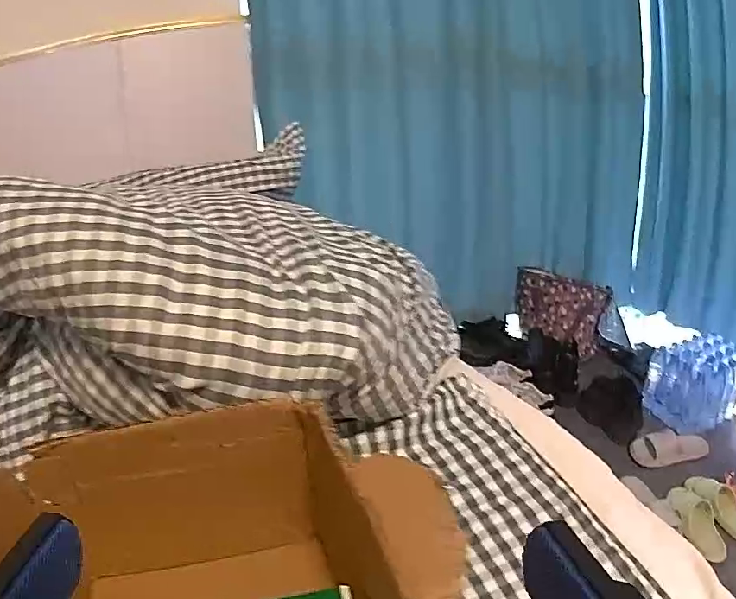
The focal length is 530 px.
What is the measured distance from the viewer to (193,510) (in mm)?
381

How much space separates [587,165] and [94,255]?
75.55 inches

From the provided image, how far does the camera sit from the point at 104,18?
1.08 meters

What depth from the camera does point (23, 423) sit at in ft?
1.55

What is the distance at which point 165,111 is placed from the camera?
1233 millimetres

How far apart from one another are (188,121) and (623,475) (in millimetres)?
1478

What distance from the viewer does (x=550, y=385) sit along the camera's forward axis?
1660mm

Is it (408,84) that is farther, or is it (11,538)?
(408,84)

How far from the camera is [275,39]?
1318 mm

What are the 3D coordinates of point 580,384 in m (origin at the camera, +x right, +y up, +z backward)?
(0.730, -0.268, -1.705)

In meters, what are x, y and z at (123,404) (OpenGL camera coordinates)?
(-0.206, -0.086, -0.411)

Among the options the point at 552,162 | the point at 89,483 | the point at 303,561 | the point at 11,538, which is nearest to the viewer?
the point at 11,538

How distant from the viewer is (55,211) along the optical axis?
383 mm

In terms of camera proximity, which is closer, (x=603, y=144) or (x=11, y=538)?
(x=11, y=538)

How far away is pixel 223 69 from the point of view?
1252 millimetres

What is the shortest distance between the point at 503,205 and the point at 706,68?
41.29 inches

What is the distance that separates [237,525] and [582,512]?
0.988 ft

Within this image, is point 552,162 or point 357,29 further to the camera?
point 552,162

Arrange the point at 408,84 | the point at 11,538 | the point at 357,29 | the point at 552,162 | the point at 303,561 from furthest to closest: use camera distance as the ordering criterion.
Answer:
1. the point at 552,162
2. the point at 408,84
3. the point at 357,29
4. the point at 303,561
5. the point at 11,538

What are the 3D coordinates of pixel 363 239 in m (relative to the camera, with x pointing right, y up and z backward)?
(-0.004, 0.061, -0.550)

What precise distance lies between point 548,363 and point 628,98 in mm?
1112

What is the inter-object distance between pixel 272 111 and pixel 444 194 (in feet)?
2.06

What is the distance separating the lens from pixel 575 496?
44.2cm
